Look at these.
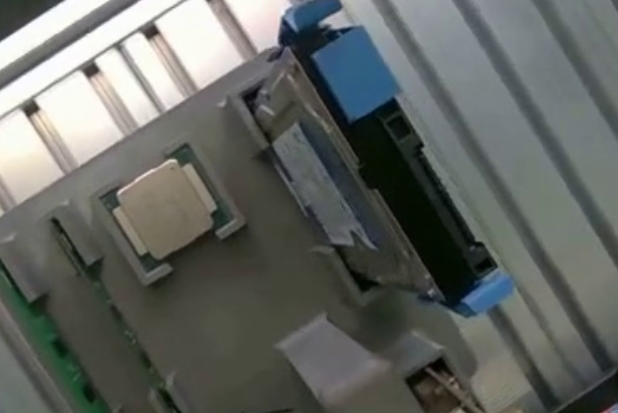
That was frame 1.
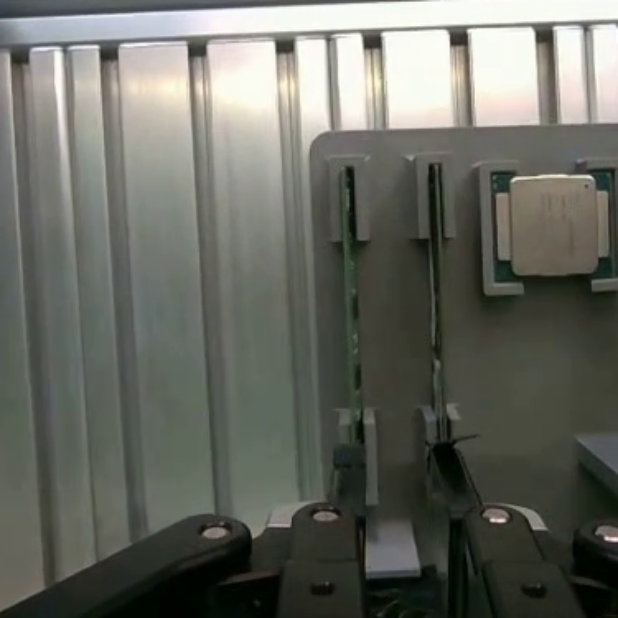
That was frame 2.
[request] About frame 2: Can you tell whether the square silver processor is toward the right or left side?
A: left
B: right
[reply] B
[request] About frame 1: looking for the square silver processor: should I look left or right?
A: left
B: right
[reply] A
